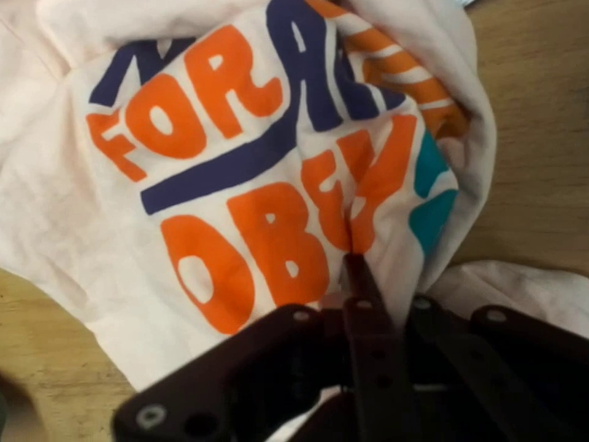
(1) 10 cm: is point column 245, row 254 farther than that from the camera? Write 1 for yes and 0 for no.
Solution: 1
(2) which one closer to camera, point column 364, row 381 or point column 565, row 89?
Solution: Point column 364, row 381, I think.
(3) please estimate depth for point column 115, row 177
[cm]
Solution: Looks like 18.3 cm.
